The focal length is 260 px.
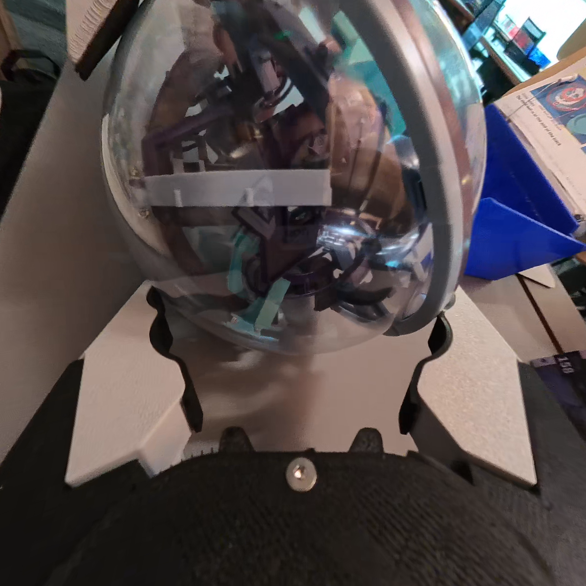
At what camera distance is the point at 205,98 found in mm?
70

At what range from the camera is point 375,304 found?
0.09 m

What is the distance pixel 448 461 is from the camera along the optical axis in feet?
0.20

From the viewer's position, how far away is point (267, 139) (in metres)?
0.07

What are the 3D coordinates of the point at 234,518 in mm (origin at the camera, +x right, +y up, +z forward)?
(-10, -38, 45)

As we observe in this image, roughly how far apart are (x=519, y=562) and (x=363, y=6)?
0.10m

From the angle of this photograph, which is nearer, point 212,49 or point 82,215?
point 212,49

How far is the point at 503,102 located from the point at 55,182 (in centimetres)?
57.4

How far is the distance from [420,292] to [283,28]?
7.9 centimetres

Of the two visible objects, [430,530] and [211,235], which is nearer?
[430,530]

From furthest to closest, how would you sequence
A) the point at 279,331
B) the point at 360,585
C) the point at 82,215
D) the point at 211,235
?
1. the point at 82,215
2. the point at 279,331
3. the point at 211,235
4. the point at 360,585

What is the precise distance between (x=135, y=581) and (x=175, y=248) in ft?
0.25

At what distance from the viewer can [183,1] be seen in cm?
6.7

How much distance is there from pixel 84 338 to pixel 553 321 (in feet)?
1.89

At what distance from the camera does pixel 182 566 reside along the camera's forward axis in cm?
4.0

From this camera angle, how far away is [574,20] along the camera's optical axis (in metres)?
3.37

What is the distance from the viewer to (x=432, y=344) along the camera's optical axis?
0.334 ft

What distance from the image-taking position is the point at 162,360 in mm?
79

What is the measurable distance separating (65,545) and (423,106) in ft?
0.34

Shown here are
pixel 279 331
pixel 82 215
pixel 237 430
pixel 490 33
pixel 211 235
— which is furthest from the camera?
pixel 490 33

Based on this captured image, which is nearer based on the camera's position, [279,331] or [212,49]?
[212,49]

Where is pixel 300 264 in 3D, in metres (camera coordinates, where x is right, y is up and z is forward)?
(0.003, 0.009, 0.080)

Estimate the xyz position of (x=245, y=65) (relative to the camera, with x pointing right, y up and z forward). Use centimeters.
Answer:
(-1.1, 5.5, 6.4)
